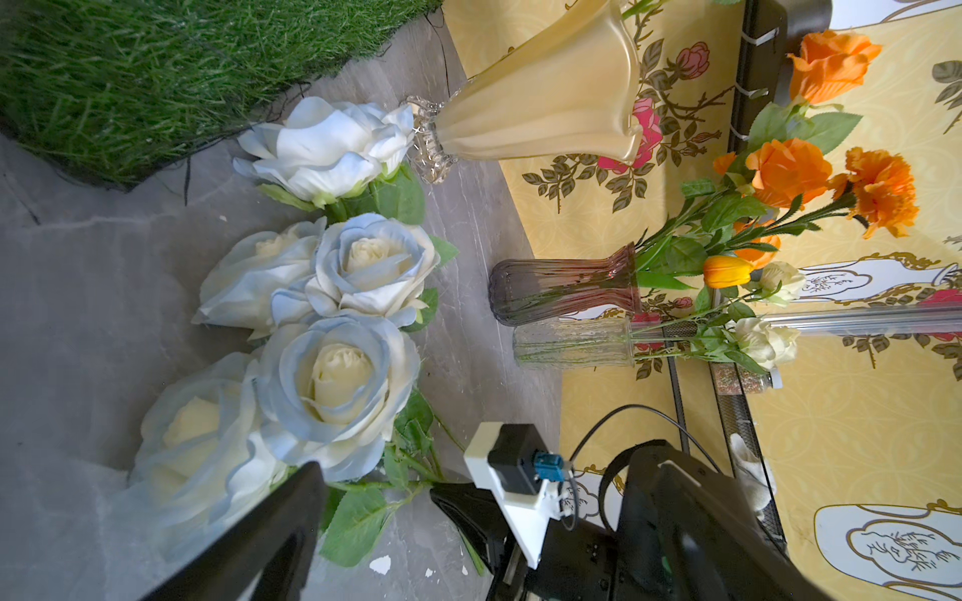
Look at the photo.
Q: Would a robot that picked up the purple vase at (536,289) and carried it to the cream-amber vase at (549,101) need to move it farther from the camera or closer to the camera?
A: closer
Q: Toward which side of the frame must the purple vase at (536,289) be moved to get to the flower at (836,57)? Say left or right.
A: right
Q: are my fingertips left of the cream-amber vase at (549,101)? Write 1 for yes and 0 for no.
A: 1
